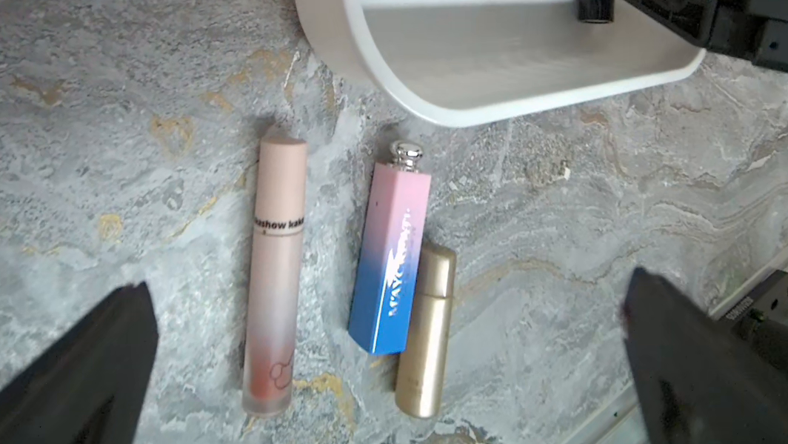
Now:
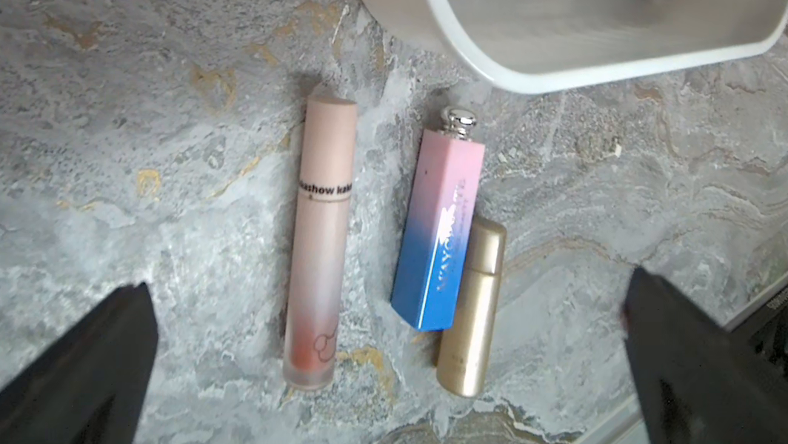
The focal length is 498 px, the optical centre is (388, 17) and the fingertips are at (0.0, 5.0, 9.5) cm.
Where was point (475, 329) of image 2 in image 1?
[429, 351]
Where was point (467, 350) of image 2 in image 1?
[422, 373]
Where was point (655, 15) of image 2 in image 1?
[594, 45]
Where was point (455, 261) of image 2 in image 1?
[407, 286]
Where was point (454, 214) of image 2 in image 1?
[405, 242]
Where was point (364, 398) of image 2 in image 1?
[325, 425]
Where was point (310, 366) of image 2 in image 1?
[268, 394]
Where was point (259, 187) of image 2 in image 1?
[217, 225]
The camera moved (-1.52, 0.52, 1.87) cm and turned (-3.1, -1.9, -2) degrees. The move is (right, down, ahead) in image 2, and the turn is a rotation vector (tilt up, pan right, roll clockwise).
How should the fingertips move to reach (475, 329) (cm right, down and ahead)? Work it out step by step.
Match in image 1: (429, 351)
Lens distortion: small
Without the rotation = (429, 351) rotated by (3.1, 1.9, 2) degrees = (433, 316)
Shift in x = 433 − 475 = -42 px
Pixels from centre = 433 − 388 = 45 px
Depth = (focal length × move right − pixels from centre × move ahead) / shift = (498 × (-1.52) − 45 × 1.87) / (-42) = (-756.96 − 84.15) / (-42) = -841.11 / (-42) = 20.0 cm
Right of the camera ≈ 3.5 cm
Down from the camera ≈ 11.7 cm
From the fingertips = (right, down, depth) − fingertips = (3.5, 11.7, 20.0) − (0.0, 5.0, 9.5) = (3.5, 6.7, 10.5) cm
Between the fingers? no
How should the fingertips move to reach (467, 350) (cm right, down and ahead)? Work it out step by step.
Match in image 1: (422, 373)
Lens distortion: small
Without the rotation = (422, 373) rotated by (3.1, 1.9, 2) degrees = (426, 336)
Shift in x = 426 − 467 = -41 px
Pixels from centre = 426 − 388 = 38 px
Depth = (focal length × move right − pixels from centre × move ahead) / shift = (498 × (-1.52) − 38 × 1.87) / (-41) = (-756.96 − 71.06) / (-41) = -828.02 / (-41) = 20.2 cm
Right of the camera ≈ 3.2 cm
Down from the camera ≈ 12.6 cm
From the fingertips = (right, down, depth) − fingertips = (3.2, 12.6, 20.2) − (0.0, 5.0, 9.5) = (3.2, 7.6, 10.7) cm
Between the fingers? no
